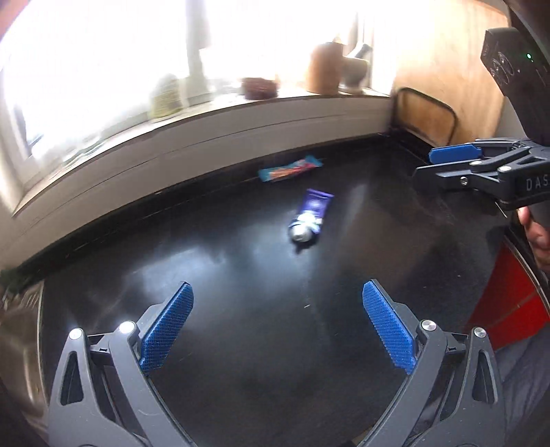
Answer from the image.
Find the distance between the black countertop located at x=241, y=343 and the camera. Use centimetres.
Looks like 24.0 cm.
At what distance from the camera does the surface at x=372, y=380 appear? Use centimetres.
19.4 cm or so.
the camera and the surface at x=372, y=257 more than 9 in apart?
yep
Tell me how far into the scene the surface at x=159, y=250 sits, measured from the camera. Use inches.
Close to 13.6 in.
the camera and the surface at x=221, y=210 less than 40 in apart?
yep
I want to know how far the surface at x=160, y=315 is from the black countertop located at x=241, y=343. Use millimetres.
About 199 mm apart.
